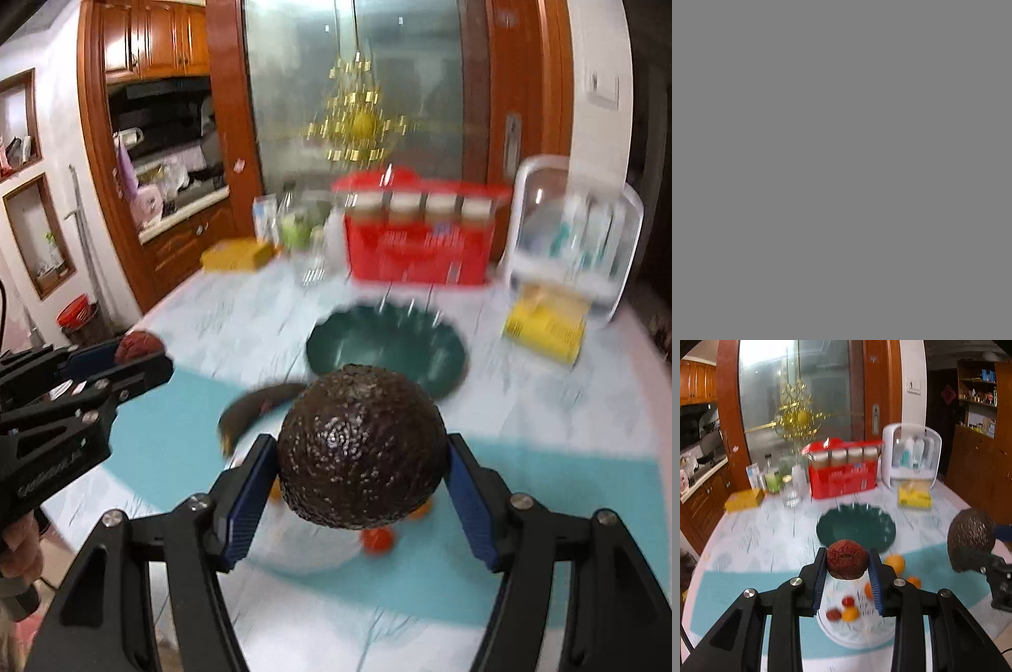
the avocado located at (x=362, y=447) distance from lens = 8.8 centimeters
the surface at (x=437, y=279) camera distance = 61.0 centimeters
the surface at (x=457, y=471)/the surface at (x=436, y=165) farther from lens = The surface at (x=436, y=165)
the surface at (x=513, y=331) distance to camera = 45.6 centimeters
the surface at (x=134, y=279) camera distance = 126.9 centimeters
which farther the surface at (x=417, y=619) or the surface at (x=354, y=484) = The surface at (x=417, y=619)
real distance the surface at (x=437, y=279) to the surface at (x=457, y=471) = 56.8 centimeters
